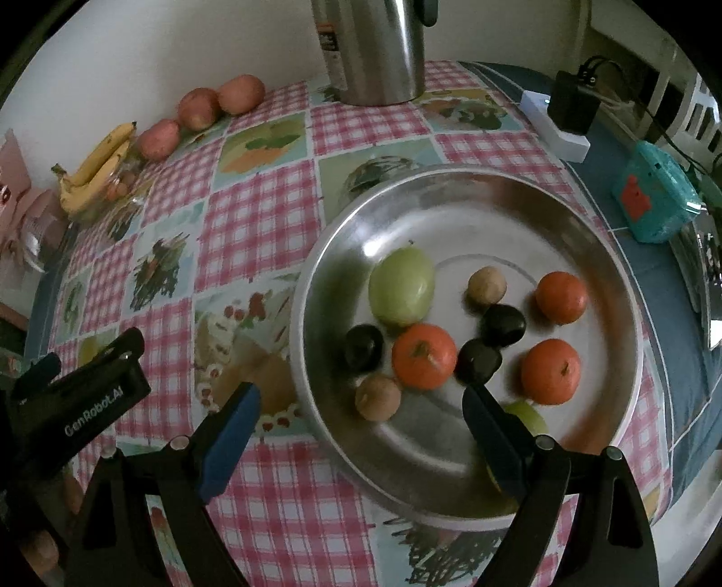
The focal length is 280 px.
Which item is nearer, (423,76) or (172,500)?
(172,500)

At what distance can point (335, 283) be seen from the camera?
175 mm

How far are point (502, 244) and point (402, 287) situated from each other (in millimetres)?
98

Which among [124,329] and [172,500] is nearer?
[172,500]

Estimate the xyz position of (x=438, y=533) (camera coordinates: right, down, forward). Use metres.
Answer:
(0.049, 0.137, 0.125)

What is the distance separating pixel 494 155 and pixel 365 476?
0.286 metres

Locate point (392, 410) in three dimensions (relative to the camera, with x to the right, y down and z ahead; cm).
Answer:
(1.8, 5.6, 14.6)

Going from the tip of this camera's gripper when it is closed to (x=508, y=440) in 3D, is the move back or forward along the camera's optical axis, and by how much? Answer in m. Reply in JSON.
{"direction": "back", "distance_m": 0.061}

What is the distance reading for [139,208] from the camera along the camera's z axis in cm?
28.3

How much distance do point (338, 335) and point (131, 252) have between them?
29.9 cm

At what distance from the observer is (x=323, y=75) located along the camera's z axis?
335 millimetres

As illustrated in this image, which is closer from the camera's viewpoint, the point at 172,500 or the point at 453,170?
the point at 172,500

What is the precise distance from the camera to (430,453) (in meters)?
0.146

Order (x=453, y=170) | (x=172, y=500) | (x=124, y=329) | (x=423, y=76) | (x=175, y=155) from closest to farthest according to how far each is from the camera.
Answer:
(x=172, y=500) < (x=453, y=170) < (x=124, y=329) < (x=423, y=76) < (x=175, y=155)

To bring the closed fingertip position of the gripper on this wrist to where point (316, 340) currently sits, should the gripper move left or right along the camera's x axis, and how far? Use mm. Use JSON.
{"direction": "left", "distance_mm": 26}

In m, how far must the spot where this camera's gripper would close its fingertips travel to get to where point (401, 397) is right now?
0.043

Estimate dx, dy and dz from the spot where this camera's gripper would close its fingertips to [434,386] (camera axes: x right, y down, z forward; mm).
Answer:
(39, 4, 13)

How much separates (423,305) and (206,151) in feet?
1.167

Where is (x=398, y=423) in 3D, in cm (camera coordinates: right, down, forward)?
(2.3, 6.8, 15.6)

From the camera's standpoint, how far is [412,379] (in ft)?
0.466

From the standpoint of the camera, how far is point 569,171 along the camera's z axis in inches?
7.97

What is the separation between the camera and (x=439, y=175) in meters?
0.177

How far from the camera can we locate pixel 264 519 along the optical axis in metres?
0.141

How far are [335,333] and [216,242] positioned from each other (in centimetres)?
15.3

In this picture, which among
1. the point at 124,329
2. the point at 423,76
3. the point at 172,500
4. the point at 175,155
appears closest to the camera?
the point at 172,500

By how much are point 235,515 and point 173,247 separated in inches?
10.14

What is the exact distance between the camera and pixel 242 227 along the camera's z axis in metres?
0.228
